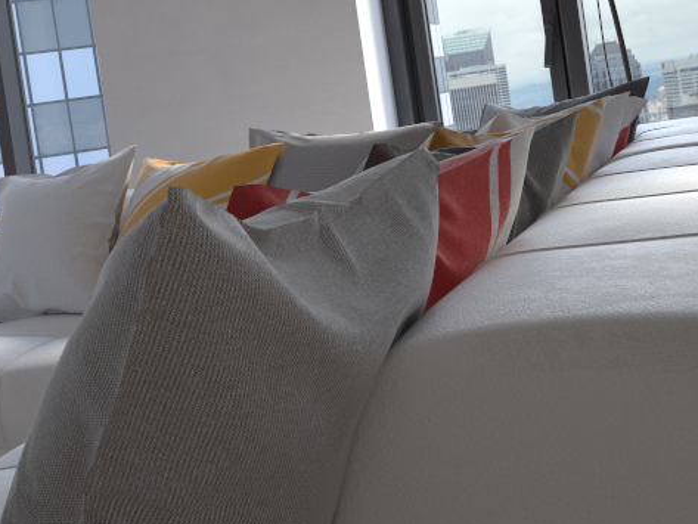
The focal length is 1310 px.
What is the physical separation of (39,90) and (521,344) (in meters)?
4.72

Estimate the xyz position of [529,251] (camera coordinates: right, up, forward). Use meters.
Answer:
(0.17, 0.01, 1.27)

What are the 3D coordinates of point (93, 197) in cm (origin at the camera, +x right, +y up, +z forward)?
(-71, 18, 358)

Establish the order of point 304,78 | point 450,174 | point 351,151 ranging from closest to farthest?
point 450,174 < point 351,151 < point 304,78

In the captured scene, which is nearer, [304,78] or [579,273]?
[579,273]

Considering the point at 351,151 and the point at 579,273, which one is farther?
the point at 351,151

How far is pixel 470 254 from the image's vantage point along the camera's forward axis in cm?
134

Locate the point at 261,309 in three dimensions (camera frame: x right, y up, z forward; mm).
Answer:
(-50, -27, 752)

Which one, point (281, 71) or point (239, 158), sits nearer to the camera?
point (239, 158)

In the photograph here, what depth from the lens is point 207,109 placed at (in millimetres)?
4629

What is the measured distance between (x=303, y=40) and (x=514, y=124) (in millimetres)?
2376

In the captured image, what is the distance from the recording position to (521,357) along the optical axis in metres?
0.88

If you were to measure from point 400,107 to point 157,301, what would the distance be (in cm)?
412

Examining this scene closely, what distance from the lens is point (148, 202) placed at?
3486 millimetres

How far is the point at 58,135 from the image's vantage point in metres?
5.33

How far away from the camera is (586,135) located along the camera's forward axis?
7.05ft

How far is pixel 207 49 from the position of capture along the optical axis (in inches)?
181

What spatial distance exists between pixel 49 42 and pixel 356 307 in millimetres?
4654

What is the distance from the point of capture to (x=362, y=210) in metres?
1.02

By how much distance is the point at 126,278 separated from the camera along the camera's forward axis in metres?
0.73

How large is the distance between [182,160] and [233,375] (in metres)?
3.99

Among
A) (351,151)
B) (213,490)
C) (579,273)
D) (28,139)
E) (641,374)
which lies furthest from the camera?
(28,139)

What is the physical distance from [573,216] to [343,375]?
0.70 meters
